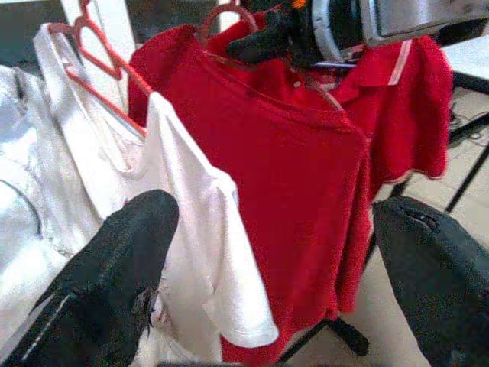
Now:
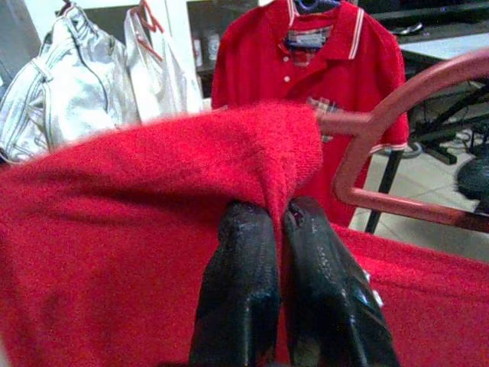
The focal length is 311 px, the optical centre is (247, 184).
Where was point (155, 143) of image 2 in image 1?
out of view
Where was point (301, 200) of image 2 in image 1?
on the gripper
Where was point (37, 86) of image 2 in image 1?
out of view
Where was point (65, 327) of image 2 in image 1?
out of view
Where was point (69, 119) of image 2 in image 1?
out of view
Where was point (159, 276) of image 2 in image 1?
out of view
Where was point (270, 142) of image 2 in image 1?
out of view
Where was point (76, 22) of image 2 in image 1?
out of view
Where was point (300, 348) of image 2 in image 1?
on the gripper
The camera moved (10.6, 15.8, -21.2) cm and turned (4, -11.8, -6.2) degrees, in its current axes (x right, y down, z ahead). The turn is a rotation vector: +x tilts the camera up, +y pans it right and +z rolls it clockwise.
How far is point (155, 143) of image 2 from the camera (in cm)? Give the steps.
Match in image 1: out of view, so can't triangulate
Estimated depth ≈ 8.9 cm
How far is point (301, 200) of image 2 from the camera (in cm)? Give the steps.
Match in image 1: it moves with the camera, so can't triangulate
Estimated depth ≈ 8.2 cm
